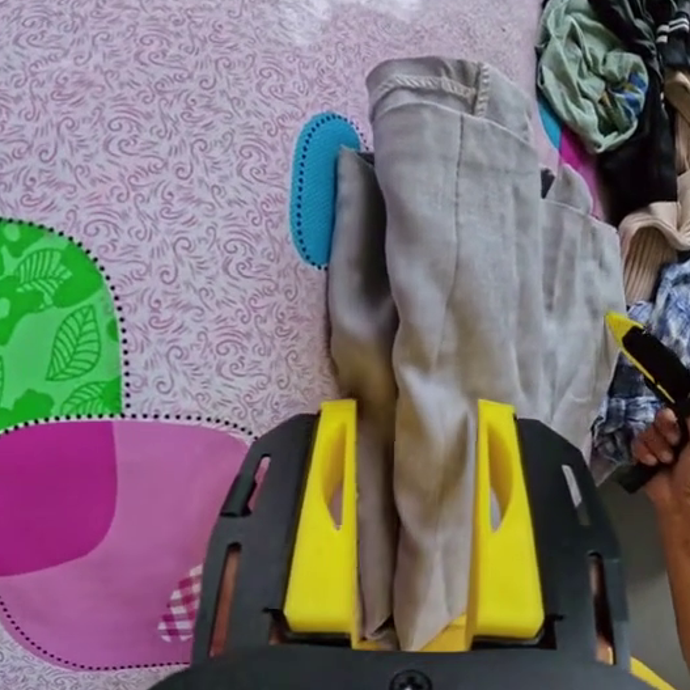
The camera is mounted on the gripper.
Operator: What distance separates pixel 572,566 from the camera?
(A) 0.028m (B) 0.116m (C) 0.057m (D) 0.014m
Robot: (C) 0.057m
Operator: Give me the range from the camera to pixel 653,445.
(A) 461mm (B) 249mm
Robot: (B) 249mm
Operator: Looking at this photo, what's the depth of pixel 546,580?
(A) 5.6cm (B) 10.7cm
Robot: (A) 5.6cm
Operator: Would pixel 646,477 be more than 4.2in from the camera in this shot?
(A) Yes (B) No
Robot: (A) Yes
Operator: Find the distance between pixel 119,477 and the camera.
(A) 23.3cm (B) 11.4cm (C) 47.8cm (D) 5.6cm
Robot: (B) 11.4cm
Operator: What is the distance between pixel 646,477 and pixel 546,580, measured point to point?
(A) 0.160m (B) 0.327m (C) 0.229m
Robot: (B) 0.327m
